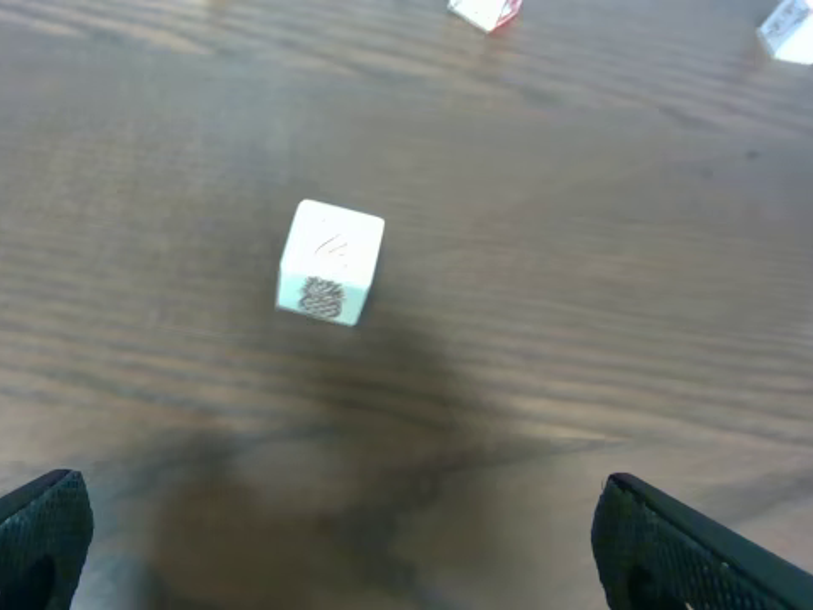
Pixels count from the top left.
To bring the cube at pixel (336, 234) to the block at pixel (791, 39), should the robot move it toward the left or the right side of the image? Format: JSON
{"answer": "right"}
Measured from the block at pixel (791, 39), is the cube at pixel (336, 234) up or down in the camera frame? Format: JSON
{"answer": "down"}
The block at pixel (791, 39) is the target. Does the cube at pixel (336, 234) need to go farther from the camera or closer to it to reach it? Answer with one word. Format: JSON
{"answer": "farther"}
